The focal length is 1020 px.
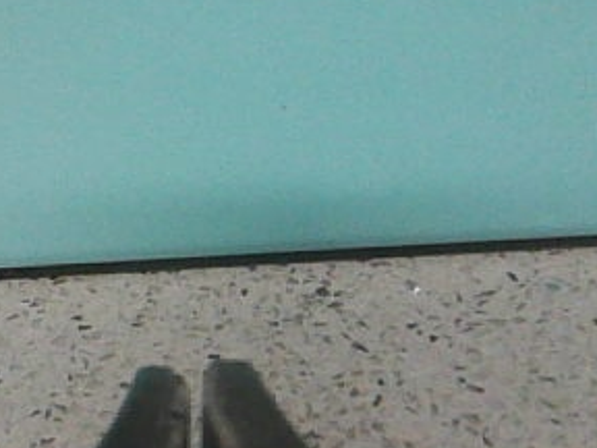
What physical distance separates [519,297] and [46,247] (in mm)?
96

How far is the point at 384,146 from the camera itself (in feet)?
0.641

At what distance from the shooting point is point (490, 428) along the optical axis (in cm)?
18.4

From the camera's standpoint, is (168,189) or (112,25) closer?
(112,25)

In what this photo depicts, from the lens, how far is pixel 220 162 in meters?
0.194

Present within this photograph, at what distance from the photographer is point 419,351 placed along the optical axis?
0.651 ft

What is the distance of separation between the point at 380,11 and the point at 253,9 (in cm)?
2.2

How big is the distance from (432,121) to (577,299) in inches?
1.94

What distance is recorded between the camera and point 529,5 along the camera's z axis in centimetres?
17.9

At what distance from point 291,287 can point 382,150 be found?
0.036 meters

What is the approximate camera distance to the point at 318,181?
0.655 feet

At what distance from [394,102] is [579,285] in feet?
0.191

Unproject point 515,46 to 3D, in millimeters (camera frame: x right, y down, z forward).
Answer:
(38, -31, 184)

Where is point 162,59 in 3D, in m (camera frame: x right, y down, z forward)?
(-0.024, -0.029, 0.177)

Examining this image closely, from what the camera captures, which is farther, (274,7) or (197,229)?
(197,229)

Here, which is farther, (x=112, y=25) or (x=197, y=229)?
(x=197, y=229)

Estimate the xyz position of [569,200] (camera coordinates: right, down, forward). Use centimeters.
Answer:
(5.3, -0.5, 21.0)

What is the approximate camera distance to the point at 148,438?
0.301 feet

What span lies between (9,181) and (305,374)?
0.067m

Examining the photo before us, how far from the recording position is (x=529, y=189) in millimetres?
207

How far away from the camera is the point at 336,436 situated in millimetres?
182
